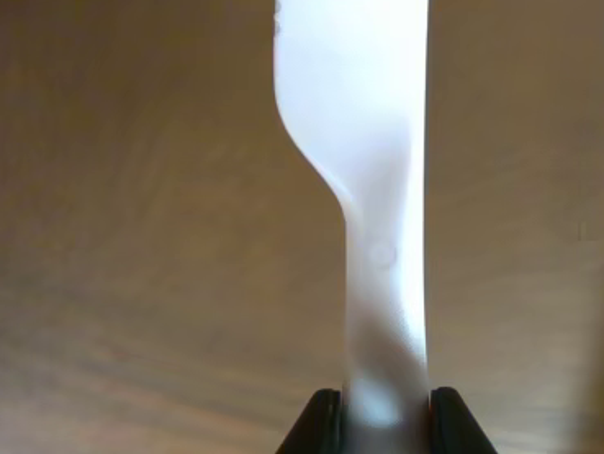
From the camera's viewpoint, the farther of the surface at 321,400 and the surface at 172,418 is the surface at 172,418.
The surface at 172,418 and the surface at 18,312 sit about 7 centimeters from each other.
In this image, the depth of the surface at 491,361 is roughly 20 centimeters.
The range from the camera to the surface at 189,233 is 20 centimeters.
Going straight from the surface at 189,233 to the surface at 491,361 covers 13 centimeters.
The surface at 486,322 and the surface at 321,400 sit about 14 centimeters from each other.
The depth at the surface at 18,312 is 21 centimeters.
